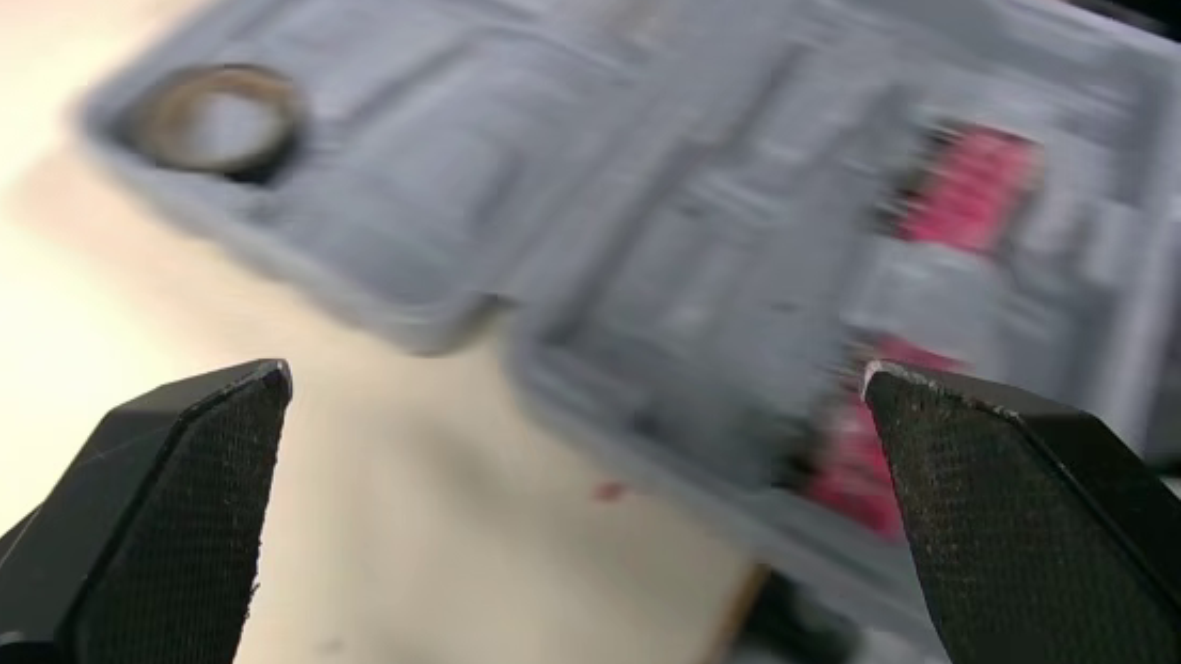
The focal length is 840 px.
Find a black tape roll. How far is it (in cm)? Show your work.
Location: (214, 120)
Edge pixels: (138, 104), (300, 132)
Span in pixels = sqrt((300 - 138)^2 + (132 - 104)^2) = 164 px
Physical span ≈ 4.6 cm
Distance = focal length * physical span / span in pixels = 840 * 4.6 / 164 = 23.6 cm
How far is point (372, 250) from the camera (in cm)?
20.8
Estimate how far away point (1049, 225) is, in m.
0.212
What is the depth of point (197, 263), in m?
0.207
